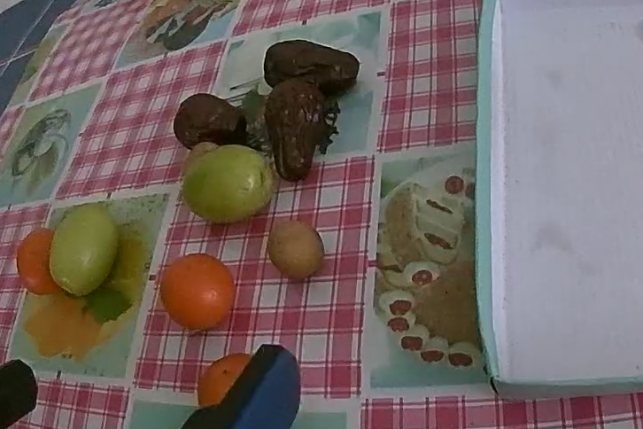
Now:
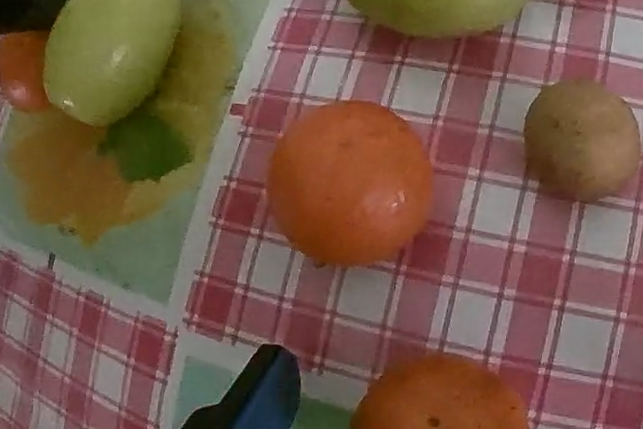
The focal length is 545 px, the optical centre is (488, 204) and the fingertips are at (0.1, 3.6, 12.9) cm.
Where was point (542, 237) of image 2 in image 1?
[290, 302]
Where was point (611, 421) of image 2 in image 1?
[335, 385]
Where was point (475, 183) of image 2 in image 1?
[259, 286]
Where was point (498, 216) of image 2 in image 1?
[270, 298]
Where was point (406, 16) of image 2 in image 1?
[214, 213]
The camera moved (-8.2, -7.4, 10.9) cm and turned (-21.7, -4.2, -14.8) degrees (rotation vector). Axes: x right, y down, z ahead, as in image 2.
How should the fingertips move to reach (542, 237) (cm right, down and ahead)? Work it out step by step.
Same point in image 1: (290, 302)
Lens distortion: too large to triangulate
Depth ≈ 12.6 cm
Right of the camera = (x - centre x) × depth / focal length = (542 - 488) × 12.6 / 545 = 1.2 cm
Down from the camera = (y - centre y) × depth / focal length = (237 - 204) × 12.6 / 545 = 0.8 cm
Offset = (right, down, depth) - fingertips = (1.2, 0.8, 12.6) - (0.1, 3.6, 12.9) = (1.1, -2.8, -0.3) cm
Between the fingers? no
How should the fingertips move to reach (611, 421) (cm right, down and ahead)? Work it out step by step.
Same point in image 1: (335, 385)
Lens distortion: large, but it mostly cancels out here
Without the rotation = (335, 385) rotated by (21.7, 4.2, 14.8) degrees = (369, 136)
Disparity in y = 136 - 421 = -285 px
Pixels from centre = 136 - 204 = -68 px
Depth = (focal length × move down - pixels from centre × move ahead) / disparity = (545 × (-7.4) - (-68) × 10.9) / (-285) = (-4033 - (-741.2)) / (-285) = -3291.8 / (-285) = 11.6 cm
Right of the camera ≈ 2.8 cm
Down from the camera ≈ 4.9 cm
Offset = (right, down, depth) - fingertips = (2.8, 4.9, 11.6) - (0.1, 3.6, 12.9) = (2.7, 1.3, -1.3) cm
Between the fingers? maybe
